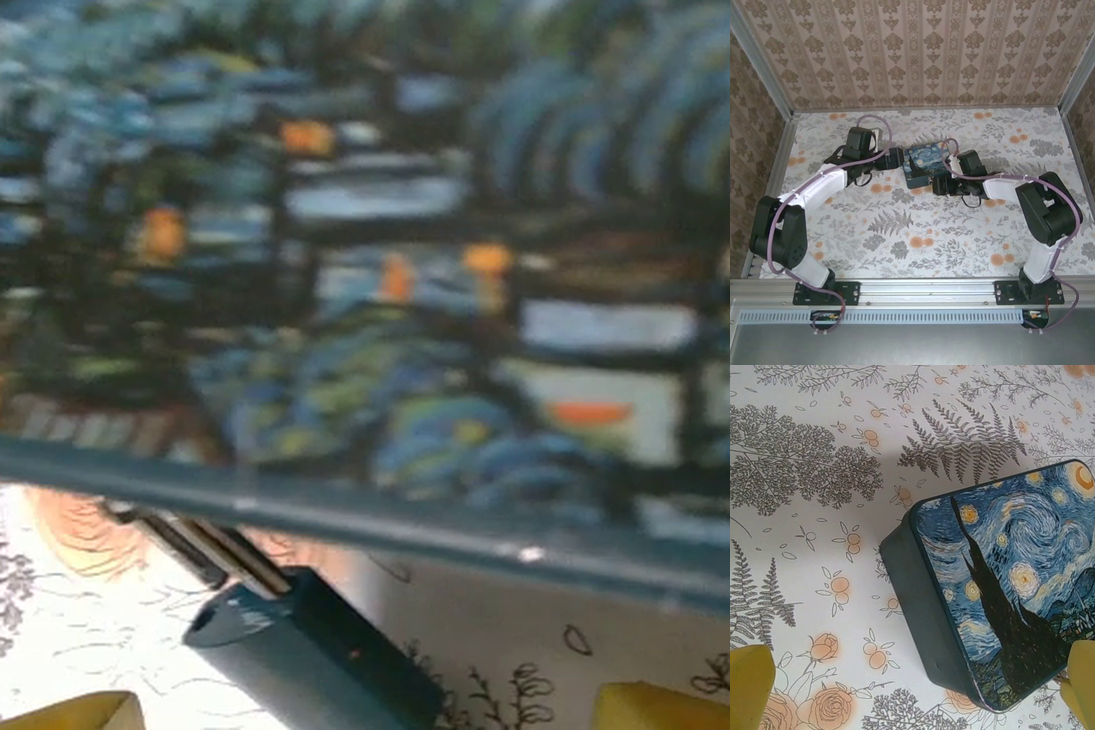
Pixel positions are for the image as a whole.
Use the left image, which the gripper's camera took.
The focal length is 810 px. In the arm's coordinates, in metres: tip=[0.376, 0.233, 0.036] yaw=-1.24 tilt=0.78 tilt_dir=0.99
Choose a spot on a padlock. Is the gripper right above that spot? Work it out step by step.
Padlock: at (312, 659)
Spot straight below the gripper: (408, 709)
Gap right in the image ≈ -0.008 m
Gap up in the image ≈ 0.007 m
Image right, in the arm's axes = (cos(yaw), sin(yaw)) = (cos(-1.24), sin(-1.24)) = (0.325, -0.946)
Image up, in the arm's axes = (-sin(yaw), cos(yaw)) = (0.946, 0.325)
Move = gap right × image right + gap up × image up = -0.008 × (0.325, -0.946) + 0.007 × (0.946, 0.325) = (0.004, 0.010) m
Goal = tip + move = (0.376, 0.233) + (0.004, 0.010) = (0.380, 0.243) m
Distance to move = √(0.004² + 0.010²) = 0.011 m
Lined up (within 0.02 m)? 0.011 < 0.02, so yes
